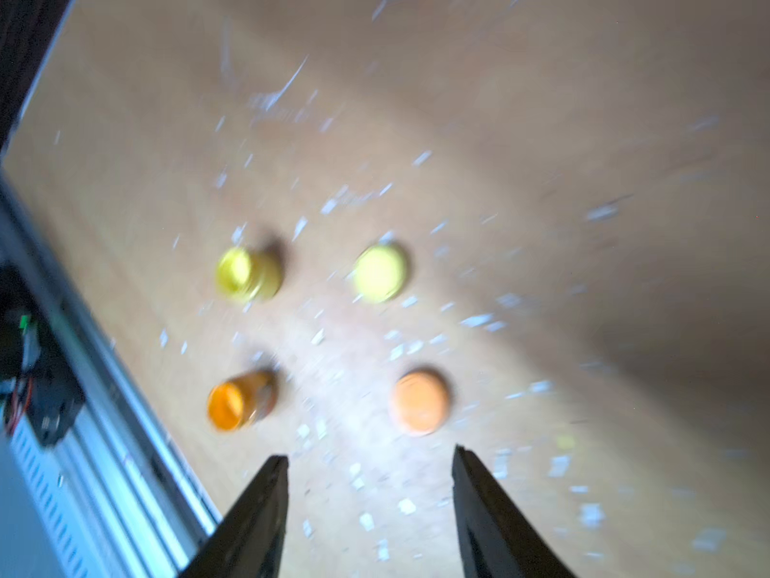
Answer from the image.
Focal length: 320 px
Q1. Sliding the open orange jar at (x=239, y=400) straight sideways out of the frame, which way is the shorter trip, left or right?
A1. Left.

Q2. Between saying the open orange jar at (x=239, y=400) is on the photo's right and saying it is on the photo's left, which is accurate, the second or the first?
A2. The second.

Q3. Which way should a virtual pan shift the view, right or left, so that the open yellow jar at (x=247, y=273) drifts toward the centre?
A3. Left.

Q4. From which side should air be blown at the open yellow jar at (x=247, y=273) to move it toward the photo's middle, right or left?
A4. Left.

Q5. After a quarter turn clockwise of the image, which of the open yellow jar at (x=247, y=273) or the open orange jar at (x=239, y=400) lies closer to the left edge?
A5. The open orange jar.

